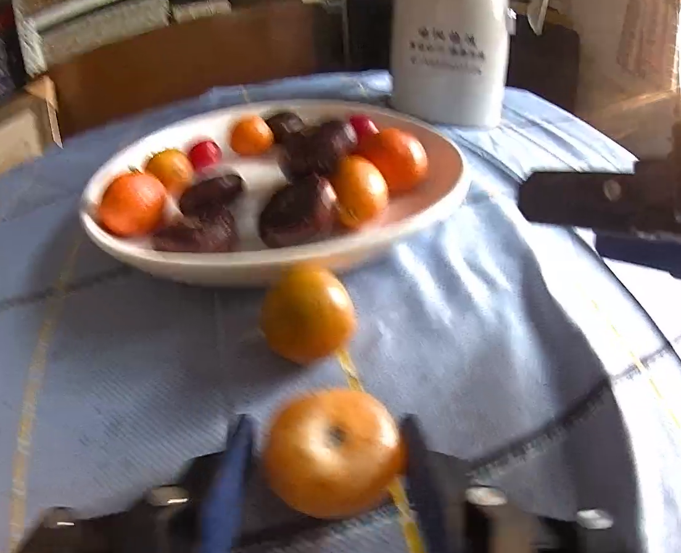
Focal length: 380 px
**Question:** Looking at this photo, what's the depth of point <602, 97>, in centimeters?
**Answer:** ~109.6 cm

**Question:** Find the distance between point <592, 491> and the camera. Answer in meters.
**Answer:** ~0.107 m

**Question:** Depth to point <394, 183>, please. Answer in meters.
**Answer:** ~0.233 m

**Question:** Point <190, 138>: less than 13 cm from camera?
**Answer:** No

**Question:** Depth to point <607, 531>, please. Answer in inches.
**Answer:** ~2.1 in

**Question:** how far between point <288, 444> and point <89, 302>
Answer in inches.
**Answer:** ~6.4 in

